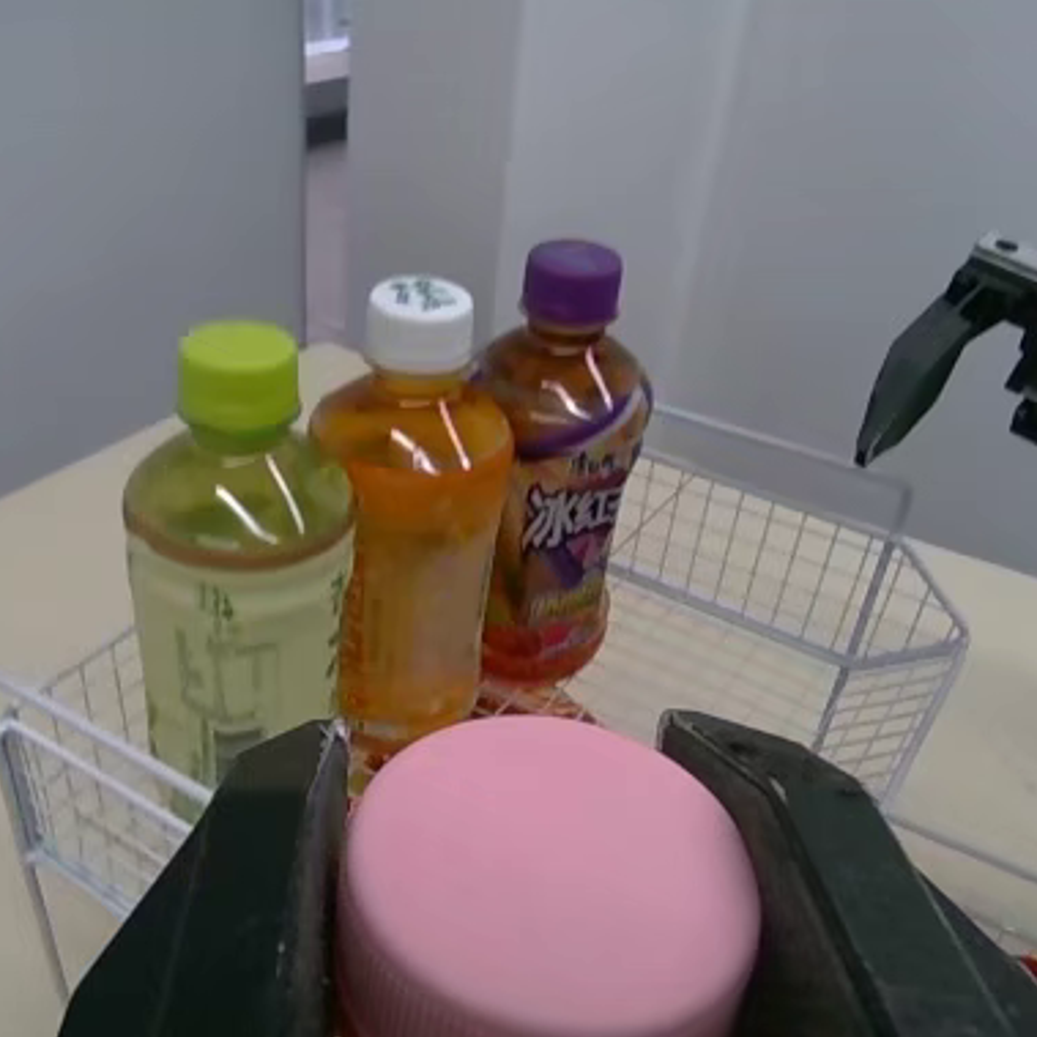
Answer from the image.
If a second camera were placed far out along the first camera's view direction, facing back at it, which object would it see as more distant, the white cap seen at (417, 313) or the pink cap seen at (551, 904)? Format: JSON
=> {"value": "the pink cap"}
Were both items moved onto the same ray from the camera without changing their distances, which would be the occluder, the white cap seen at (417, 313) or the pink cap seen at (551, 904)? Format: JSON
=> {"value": "the pink cap"}
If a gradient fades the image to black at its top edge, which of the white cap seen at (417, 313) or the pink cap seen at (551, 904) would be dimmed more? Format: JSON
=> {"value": "the white cap"}
